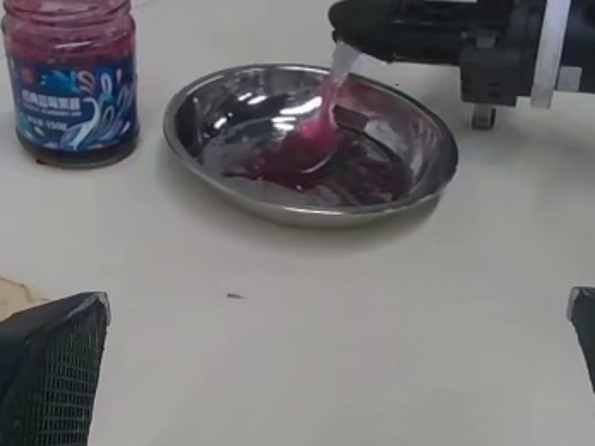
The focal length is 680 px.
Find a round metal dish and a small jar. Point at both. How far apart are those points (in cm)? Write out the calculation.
Round metal dish: pixel (383, 120), depth ≈ 35.6 cm
Small jar: pixel (67, 23), depth ≈ 28.1 cm
Offset in the image plane ≈ 14.4 cm
Depth offset = 35.6 − 28.1 = 7.5 cm
Distance = √(offset in the image plane² + depth offset²) = √(14.4² + 7.5²) = 16.2 cm
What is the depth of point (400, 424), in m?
0.229
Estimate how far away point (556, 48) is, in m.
0.310
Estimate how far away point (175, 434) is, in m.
0.215
